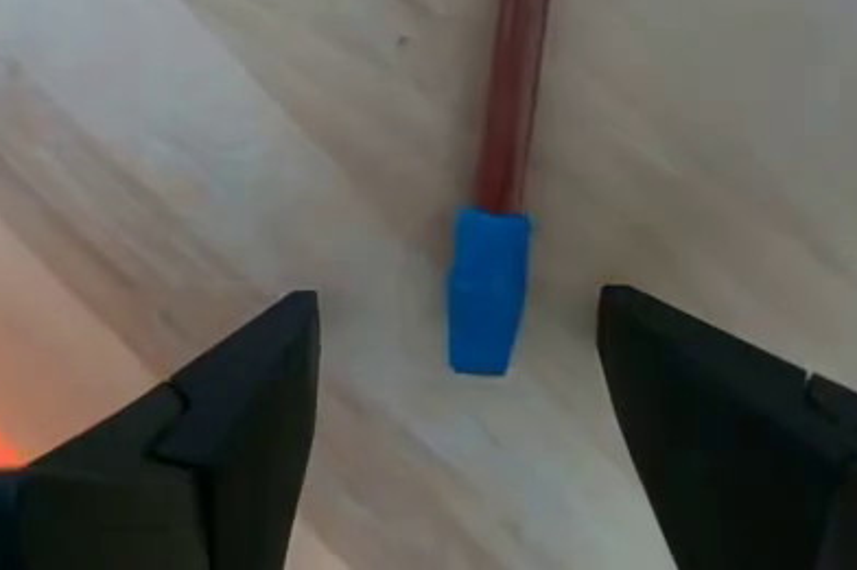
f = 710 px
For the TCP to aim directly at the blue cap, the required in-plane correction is 4 mm right and 3 mm up.
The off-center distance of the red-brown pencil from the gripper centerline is 10 mm right.
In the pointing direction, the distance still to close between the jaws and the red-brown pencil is 9 mm.
